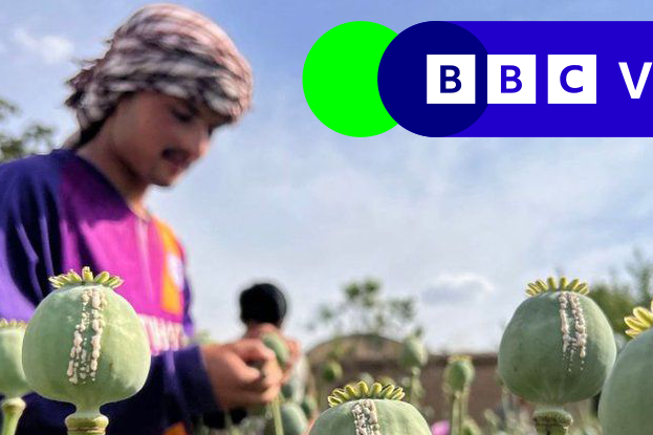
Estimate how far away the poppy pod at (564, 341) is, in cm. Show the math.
Edges: (552, 277), (552, 407)
Actual span ~ 6.3 cm
Span in the image = 407 - 277 = 130 px
Focal length ~ 910 px
Depth = focal length * actual span / span in the image = 910 * 6.3 / 130 = 44.1 cm
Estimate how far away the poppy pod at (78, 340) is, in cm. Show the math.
Edges: (86, 268), (86, 412)
Actual span ~ 6.0 cm
Span in the image = 412 - 268 = 144 px
Depth = focal length * actual span / span in the image = 910 * 6.0 / 144 = 37.9 cm
